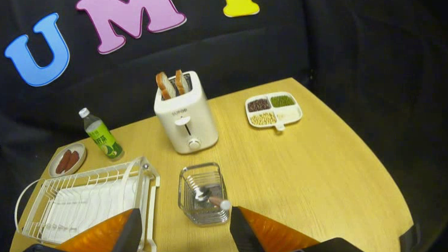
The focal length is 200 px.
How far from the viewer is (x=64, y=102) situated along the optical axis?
23.76 inches

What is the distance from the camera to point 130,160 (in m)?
0.51

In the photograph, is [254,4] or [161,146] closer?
[161,146]

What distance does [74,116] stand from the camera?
2.140ft

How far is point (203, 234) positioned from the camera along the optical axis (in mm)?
294

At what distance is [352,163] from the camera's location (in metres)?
0.34

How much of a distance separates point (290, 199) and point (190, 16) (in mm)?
675

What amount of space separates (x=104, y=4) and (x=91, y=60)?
0.810 feet

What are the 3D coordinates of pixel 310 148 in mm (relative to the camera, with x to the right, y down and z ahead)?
(194, 53, 404)

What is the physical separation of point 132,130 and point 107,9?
0.52 m

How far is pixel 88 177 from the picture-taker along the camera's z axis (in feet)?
1.48

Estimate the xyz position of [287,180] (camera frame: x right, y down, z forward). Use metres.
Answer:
(0.125, 0.117, 0.353)

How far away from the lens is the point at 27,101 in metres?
0.53

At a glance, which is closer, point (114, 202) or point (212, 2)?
point (114, 202)

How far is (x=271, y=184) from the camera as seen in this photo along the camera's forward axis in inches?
14.01

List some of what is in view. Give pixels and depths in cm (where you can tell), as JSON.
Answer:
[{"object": "small wire basket", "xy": [203, 193]}, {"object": "white dish rack", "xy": [84, 203], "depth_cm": 37.5}, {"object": "green-labelled bottle", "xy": [100, 135], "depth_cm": 45.9}, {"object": "white toaster", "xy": [186, 117], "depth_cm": 40.9}, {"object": "wooden table", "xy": [308, 181], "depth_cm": 33.8}]

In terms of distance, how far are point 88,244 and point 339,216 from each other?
0.35 meters

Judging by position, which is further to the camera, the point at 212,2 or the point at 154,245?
the point at 212,2
